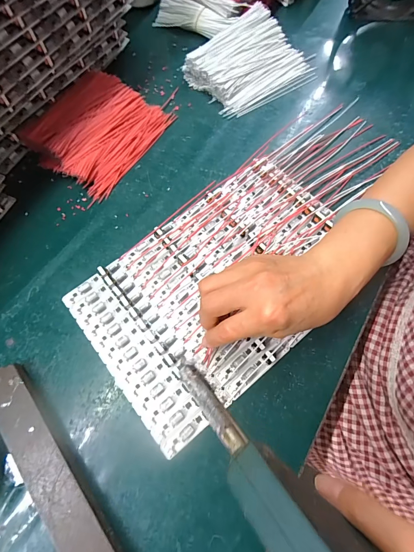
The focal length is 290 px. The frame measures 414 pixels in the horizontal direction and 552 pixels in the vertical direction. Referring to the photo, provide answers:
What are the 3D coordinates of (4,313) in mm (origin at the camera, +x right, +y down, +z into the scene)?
(-213, 39, 309)

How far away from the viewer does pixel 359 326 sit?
0.984 ft

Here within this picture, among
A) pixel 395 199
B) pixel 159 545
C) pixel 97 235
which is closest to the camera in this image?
pixel 159 545

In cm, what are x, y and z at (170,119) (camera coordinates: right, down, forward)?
(-5.1, -21.7, 40.8)

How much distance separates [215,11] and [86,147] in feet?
0.979

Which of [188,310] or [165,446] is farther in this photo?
[188,310]

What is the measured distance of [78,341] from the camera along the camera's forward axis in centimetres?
29.8

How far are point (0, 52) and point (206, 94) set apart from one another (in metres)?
0.249

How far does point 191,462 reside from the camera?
256 mm

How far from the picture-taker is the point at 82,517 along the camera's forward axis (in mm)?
231

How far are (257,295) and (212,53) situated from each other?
0.378 metres

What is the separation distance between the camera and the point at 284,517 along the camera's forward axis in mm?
140

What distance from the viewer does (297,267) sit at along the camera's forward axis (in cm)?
24.3

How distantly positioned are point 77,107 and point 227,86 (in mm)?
204

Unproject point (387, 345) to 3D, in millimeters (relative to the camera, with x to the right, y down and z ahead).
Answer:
(211, 81, 344)

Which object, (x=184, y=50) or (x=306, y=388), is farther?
(x=184, y=50)

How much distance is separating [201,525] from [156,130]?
1.425ft

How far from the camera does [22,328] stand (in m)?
0.304

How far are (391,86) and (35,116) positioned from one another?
1.627ft

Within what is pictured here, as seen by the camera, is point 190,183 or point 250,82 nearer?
point 190,183

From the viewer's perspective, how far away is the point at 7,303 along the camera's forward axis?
31.2 centimetres

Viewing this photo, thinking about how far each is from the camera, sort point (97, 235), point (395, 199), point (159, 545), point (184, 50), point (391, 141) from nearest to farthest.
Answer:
point (159, 545), point (395, 199), point (97, 235), point (391, 141), point (184, 50)

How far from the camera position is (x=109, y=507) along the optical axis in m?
0.248
